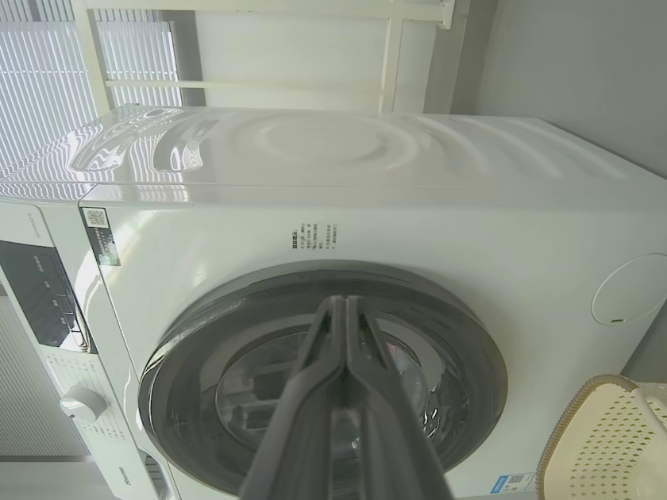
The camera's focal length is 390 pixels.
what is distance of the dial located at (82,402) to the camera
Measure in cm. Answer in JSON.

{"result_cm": 49.2}

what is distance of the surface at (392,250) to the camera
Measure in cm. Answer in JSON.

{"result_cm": 39.4}

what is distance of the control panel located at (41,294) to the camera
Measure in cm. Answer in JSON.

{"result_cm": 42.0}

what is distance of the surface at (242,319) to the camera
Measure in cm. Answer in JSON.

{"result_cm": 40.0}

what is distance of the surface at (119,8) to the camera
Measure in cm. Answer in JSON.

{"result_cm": 91.8}

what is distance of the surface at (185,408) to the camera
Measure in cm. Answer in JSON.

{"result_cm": 47.4}

